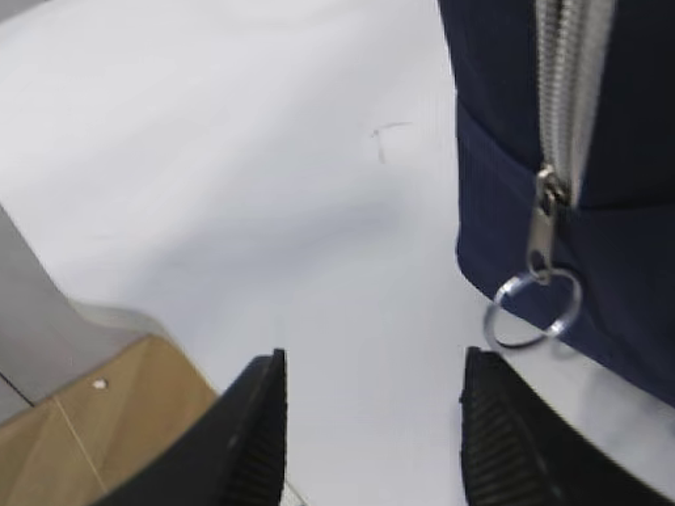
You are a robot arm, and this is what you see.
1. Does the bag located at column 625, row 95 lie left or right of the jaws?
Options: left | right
right
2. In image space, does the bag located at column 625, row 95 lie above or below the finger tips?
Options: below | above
above
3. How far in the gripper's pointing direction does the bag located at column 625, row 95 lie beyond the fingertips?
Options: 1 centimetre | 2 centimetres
2 centimetres
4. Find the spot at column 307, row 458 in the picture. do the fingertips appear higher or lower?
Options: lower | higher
higher
